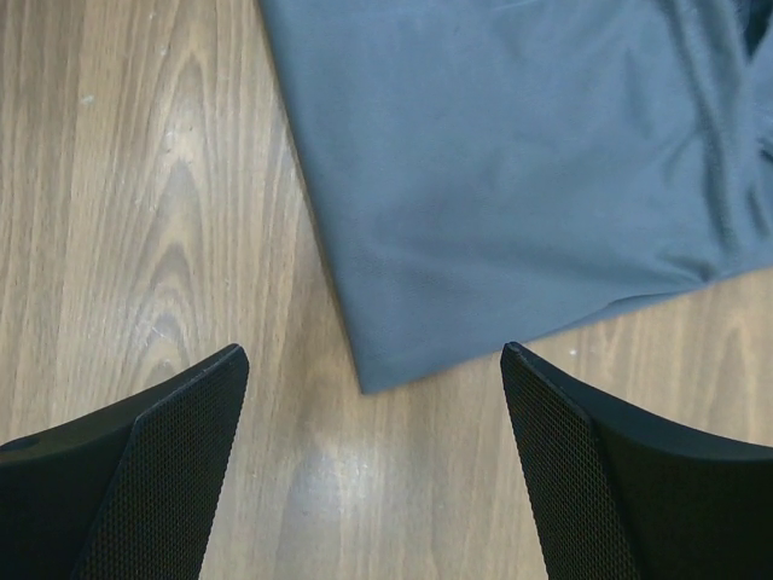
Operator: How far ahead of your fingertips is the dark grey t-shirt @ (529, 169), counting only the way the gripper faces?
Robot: 10.7 cm
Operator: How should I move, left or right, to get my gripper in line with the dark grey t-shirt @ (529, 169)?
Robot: Right
